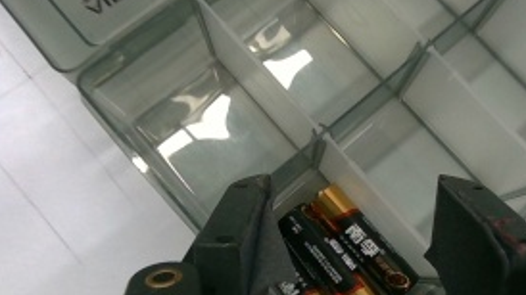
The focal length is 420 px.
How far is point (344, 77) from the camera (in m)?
0.181
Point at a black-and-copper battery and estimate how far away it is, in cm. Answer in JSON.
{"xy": [317, 248], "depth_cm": 15.3}
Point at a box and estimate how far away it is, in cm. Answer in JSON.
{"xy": [367, 75], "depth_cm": 18.2}
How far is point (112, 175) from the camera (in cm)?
16.6
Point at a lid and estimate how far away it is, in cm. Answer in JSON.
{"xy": [77, 2], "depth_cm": 15.9}
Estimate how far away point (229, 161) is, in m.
0.170
